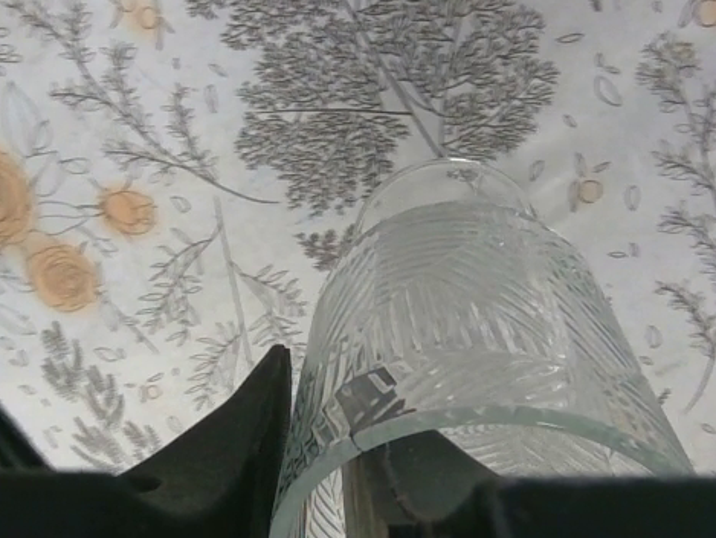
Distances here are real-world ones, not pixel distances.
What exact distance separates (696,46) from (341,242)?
128 mm

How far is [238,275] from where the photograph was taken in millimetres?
242

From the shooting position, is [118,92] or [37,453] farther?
[37,453]

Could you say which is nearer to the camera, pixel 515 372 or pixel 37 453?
pixel 515 372

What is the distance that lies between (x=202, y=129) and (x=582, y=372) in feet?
0.540

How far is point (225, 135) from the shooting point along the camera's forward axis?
22.6 centimetres

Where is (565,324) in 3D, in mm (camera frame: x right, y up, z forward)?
(35, -9, 113)

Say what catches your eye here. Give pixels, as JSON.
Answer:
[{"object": "wine glass", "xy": [475, 300]}]

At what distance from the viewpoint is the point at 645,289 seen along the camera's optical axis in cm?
23.4

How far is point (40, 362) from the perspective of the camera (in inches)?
10.20

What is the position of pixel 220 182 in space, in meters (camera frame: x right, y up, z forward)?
(-0.049, 0.030, 0.232)

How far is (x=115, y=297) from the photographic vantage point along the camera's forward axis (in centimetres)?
24.8

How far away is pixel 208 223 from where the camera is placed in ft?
0.776

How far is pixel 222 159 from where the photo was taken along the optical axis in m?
0.229

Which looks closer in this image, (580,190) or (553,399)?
(553,399)

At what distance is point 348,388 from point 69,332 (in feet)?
0.618

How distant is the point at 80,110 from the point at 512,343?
0.606ft

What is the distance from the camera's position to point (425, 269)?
0.127 meters
